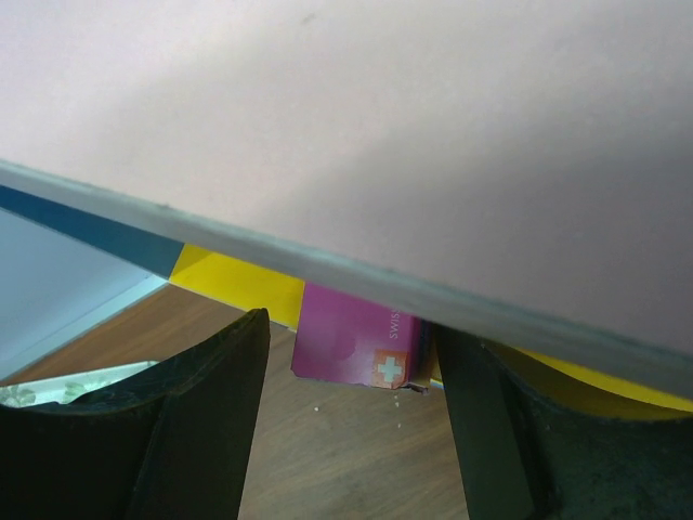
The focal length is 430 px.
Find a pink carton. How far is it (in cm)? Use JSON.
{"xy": [352, 340], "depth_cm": 12.7}
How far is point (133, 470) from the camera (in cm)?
6.1
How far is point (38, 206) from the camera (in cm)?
13.1
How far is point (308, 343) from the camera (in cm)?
13.1
